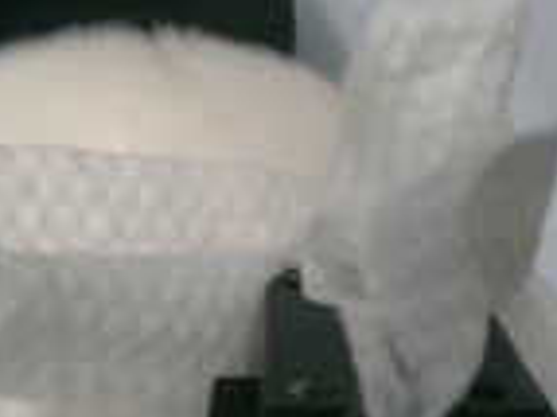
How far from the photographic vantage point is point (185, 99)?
0.13 meters

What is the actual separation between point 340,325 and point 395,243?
0.01 m

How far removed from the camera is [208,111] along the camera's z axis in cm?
12.9

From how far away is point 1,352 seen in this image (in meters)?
0.09

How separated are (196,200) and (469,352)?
0.141ft

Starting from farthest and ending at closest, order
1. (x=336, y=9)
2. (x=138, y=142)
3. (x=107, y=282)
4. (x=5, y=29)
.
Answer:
1. (x=336, y=9)
2. (x=5, y=29)
3. (x=138, y=142)
4. (x=107, y=282)

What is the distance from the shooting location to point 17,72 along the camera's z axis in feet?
0.43

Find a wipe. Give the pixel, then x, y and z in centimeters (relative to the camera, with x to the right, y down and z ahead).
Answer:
[99,368], at (-2.1, 1.9, 9.8)

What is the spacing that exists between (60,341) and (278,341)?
1.02 inches

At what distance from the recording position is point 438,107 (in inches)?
3.94

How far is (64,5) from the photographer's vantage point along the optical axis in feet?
0.48

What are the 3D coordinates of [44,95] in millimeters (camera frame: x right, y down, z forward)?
(-34, -16, 124)

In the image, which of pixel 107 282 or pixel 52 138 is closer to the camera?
pixel 107 282

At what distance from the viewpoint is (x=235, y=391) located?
0.302ft

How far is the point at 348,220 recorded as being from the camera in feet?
0.33

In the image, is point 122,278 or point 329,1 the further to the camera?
point 329,1

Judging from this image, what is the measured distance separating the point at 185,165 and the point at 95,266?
2.1cm

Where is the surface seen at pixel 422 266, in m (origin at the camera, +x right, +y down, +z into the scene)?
(0.016, 0.007, 0.093)
